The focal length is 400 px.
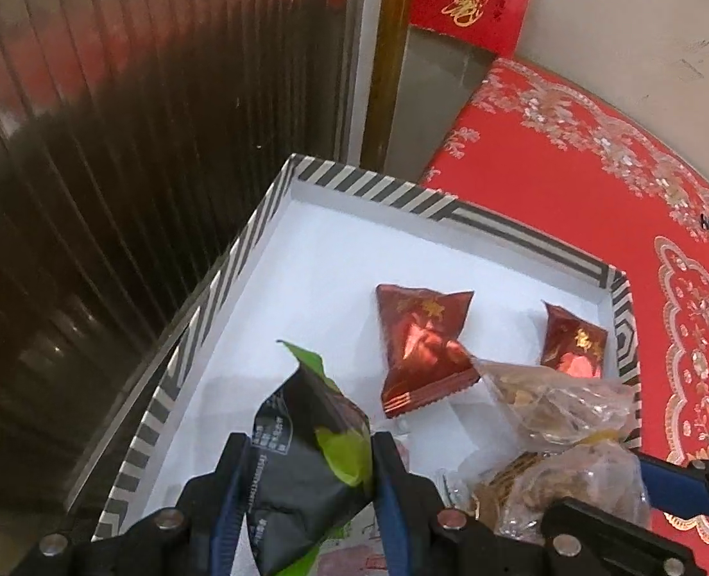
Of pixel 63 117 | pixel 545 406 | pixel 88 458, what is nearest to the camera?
pixel 545 406

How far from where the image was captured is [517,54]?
20.29 inches

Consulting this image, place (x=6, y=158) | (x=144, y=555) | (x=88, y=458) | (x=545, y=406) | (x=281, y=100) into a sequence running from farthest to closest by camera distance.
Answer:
1. (x=281, y=100)
2. (x=88, y=458)
3. (x=6, y=158)
4. (x=545, y=406)
5. (x=144, y=555)

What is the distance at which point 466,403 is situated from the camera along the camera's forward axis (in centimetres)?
18.3

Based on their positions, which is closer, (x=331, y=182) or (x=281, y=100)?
(x=331, y=182)

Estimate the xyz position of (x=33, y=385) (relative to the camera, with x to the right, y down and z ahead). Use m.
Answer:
(-0.238, 0.065, 0.214)

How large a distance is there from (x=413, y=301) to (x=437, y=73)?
59.6 centimetres

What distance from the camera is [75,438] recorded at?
0.896 ft

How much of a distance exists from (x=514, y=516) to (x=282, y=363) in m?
0.123

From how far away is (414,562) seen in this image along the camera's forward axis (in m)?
0.062

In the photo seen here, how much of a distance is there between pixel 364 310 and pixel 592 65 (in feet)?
1.959

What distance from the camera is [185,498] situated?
2.96 inches

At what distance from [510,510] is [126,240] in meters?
0.310

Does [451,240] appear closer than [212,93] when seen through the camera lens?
Yes

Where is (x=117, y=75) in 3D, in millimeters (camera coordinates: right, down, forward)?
(-149, -149, 199)

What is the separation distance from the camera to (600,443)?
0.107 meters

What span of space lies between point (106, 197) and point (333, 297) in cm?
18.5

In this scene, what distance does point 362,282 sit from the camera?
0.704 ft

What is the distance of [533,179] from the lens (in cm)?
30.5

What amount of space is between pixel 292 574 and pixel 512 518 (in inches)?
2.87

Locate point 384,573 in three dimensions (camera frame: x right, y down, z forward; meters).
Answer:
(0.015, 0.111, 0.125)

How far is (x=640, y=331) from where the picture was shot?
23.3 cm

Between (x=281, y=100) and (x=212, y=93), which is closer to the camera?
(x=212, y=93)
